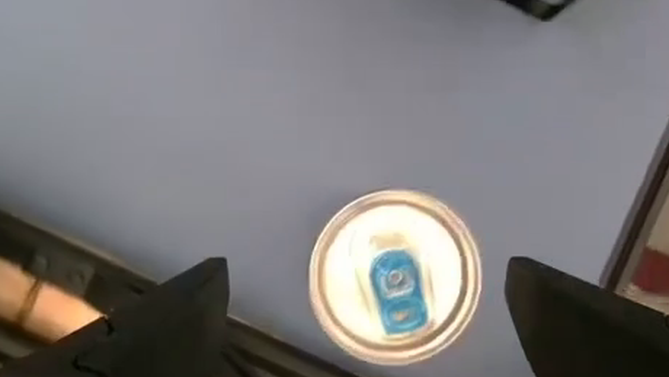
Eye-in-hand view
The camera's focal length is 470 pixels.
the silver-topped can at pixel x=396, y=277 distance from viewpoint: 10.9 inches
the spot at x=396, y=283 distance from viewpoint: 10.9 inches
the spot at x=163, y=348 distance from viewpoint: 2.8 inches
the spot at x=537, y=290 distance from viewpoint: 3.7 inches
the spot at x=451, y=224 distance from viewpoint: 11.1 inches
